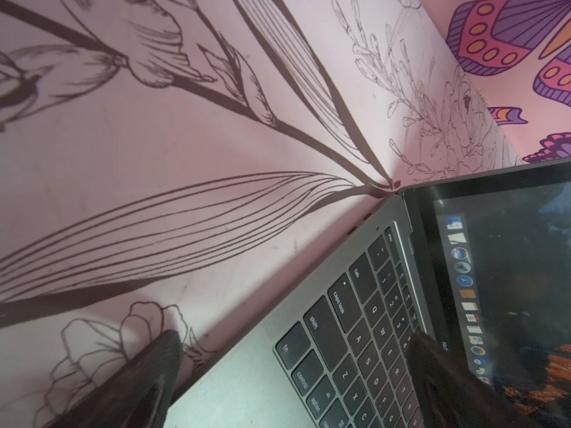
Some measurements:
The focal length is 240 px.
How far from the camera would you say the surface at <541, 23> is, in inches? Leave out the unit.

7.3

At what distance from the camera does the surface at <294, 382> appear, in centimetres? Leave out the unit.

12.3

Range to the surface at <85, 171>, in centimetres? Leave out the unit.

7.9

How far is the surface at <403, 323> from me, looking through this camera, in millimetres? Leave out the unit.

169

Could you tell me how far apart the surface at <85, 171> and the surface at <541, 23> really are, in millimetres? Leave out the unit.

325

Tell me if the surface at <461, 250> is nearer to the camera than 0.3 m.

Yep.

